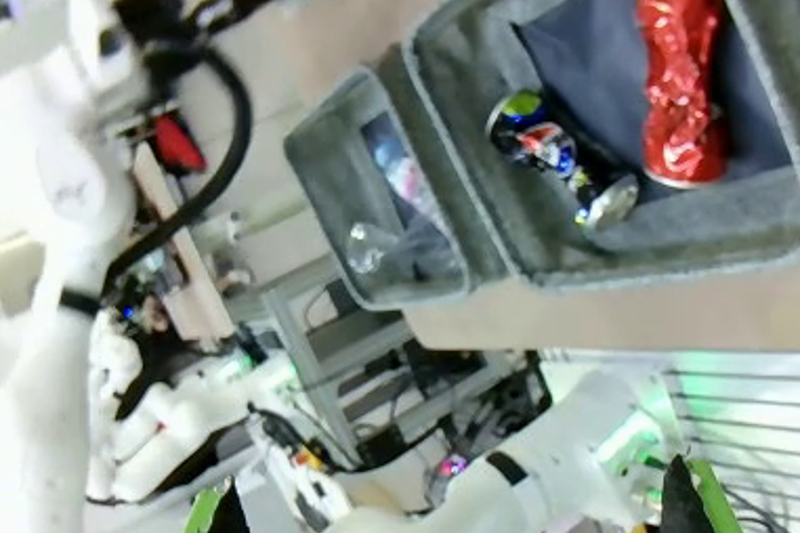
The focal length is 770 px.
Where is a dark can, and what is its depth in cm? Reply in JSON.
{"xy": [530, 133], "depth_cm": 53.7}
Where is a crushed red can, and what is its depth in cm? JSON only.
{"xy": [679, 3], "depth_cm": 37.5}
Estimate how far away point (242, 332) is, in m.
2.353
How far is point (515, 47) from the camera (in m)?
0.560
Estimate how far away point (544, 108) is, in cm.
54.1
